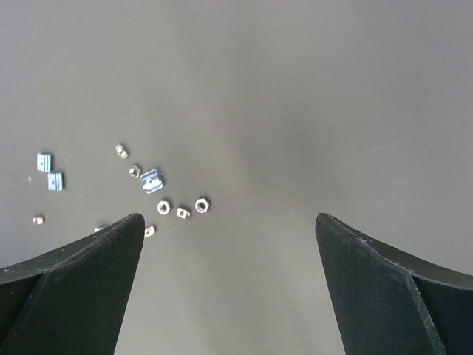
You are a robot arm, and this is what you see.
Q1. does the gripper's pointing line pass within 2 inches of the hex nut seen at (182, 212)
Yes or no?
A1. no

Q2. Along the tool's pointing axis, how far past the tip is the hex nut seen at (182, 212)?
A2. 7.9 centimetres

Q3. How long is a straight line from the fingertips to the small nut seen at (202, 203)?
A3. 13.4 centimetres

